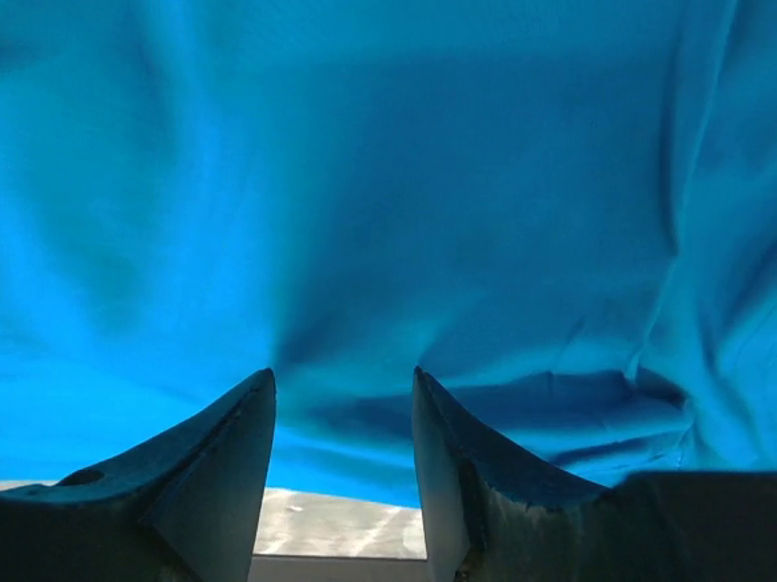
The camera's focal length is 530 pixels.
I need to move sideways to line up with the blue cloth near (511, 196), and the move is 1.5 in to the right.
The photo places the blue cloth near (511, 196) at a depth of 4.4 in.
